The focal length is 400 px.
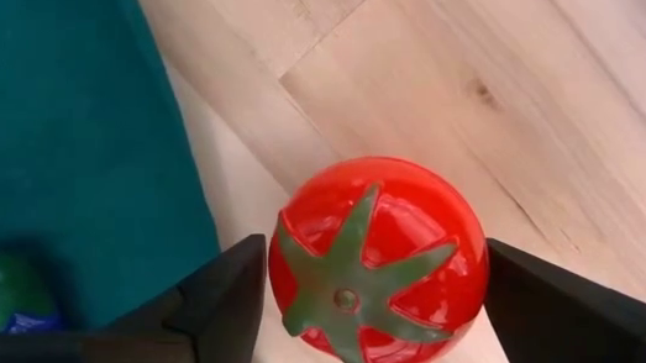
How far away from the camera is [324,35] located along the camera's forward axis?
0.418 ft

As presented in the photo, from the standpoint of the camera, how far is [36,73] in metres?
0.131

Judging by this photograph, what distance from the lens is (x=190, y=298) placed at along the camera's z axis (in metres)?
0.070

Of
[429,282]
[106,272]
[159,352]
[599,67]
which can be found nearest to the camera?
[159,352]

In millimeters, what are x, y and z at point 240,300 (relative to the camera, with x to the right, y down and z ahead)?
(-17, 24, 80)

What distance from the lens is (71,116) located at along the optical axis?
0.132 meters

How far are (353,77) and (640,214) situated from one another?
3.99 inches

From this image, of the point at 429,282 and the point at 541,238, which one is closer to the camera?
the point at 429,282

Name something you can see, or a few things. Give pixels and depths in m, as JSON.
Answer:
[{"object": "red tomato", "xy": [378, 261], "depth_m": 0.083}]

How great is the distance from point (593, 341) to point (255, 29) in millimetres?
119

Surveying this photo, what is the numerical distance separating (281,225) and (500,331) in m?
0.058

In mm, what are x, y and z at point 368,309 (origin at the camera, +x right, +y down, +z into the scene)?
(10, 27, 85)

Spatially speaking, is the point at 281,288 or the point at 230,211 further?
the point at 230,211

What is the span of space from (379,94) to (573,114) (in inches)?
2.37

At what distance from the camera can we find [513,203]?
0.423ft

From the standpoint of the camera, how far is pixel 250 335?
0.088m

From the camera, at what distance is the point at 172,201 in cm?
13.4

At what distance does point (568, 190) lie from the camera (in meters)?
0.127
